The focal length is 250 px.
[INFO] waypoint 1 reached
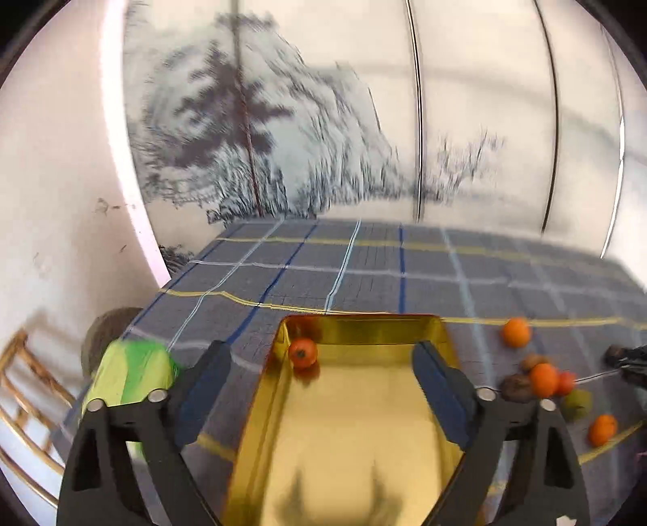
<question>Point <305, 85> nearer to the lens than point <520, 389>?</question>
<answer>No.</answer>
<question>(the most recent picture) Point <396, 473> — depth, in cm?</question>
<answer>15.6 cm.</answer>
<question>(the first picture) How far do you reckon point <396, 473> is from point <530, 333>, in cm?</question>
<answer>26.4 cm.</answer>
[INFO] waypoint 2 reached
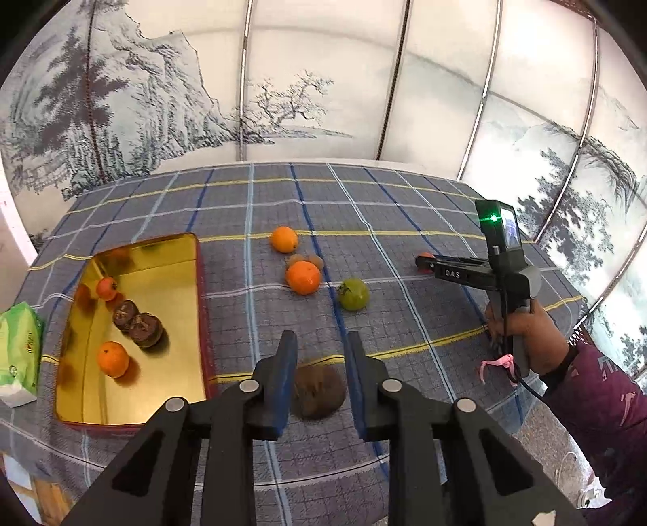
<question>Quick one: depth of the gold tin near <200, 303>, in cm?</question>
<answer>22.9 cm.</answer>
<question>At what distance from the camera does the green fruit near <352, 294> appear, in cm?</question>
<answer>27.5 cm.</answer>
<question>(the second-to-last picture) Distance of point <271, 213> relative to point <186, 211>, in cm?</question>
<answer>32.5 cm.</answer>
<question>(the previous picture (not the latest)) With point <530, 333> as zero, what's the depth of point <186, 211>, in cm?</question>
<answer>52.1 cm.</answer>
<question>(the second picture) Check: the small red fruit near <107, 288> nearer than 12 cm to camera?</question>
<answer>No.</answer>
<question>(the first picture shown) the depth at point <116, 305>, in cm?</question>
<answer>71.9 cm.</answer>
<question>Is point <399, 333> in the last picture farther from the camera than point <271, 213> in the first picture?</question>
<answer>No.</answer>
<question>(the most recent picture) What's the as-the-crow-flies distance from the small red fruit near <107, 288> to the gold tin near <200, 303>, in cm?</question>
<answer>15.8 cm.</answer>
